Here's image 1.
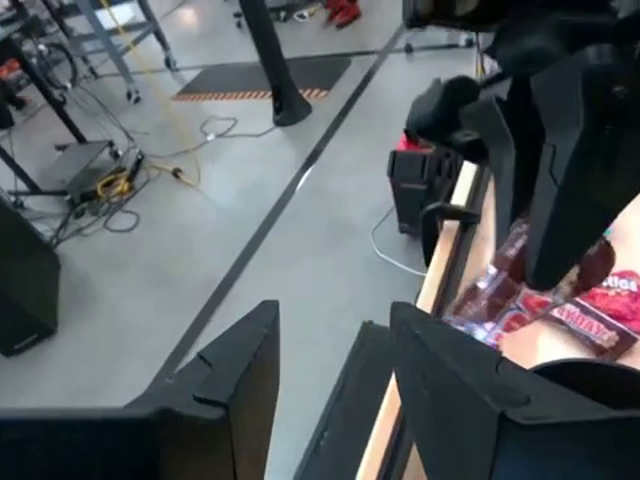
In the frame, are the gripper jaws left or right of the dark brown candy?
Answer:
left
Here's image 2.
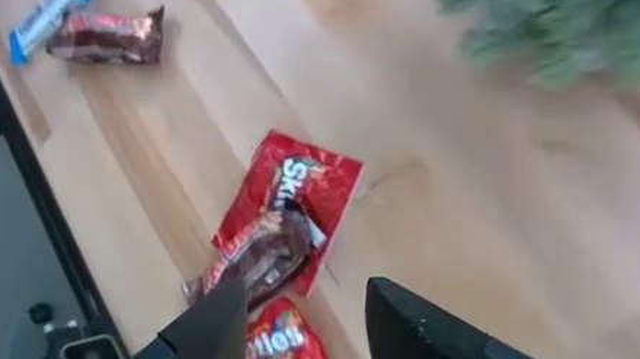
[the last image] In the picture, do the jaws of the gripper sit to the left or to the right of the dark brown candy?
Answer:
right
